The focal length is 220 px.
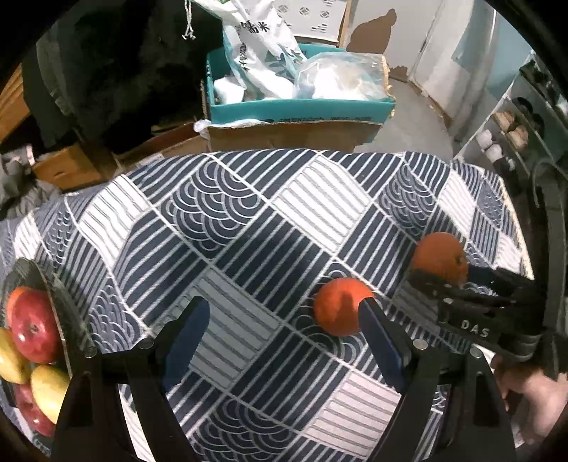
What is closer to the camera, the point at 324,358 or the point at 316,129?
the point at 324,358

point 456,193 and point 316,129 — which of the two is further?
point 316,129

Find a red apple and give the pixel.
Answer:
[32, 334]

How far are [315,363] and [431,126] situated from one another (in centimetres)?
142.9

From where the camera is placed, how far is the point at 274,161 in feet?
0.636

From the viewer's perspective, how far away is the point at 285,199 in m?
0.191

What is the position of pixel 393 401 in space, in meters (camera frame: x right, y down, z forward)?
(0.104, 0.152, 0.143)

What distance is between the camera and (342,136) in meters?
0.391

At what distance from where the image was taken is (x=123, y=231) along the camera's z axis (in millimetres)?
155

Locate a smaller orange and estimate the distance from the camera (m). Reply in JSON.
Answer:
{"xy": [340, 311], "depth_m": 0.137}

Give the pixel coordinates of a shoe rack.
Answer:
(515, 124)

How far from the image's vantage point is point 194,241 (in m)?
0.169

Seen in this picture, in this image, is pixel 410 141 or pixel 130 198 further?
pixel 410 141

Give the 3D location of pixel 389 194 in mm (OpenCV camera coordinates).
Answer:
(115, -49, 211)

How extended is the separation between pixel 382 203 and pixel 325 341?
0.484 feet

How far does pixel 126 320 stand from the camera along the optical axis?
0.408 ft

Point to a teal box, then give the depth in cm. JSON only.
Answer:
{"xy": [302, 110], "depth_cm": 30.8}

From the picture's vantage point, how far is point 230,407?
12.7 centimetres

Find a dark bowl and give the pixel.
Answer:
[45, 284]

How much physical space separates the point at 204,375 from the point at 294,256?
0.122 metres

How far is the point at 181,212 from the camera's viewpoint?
172mm

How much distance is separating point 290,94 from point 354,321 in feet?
1.229
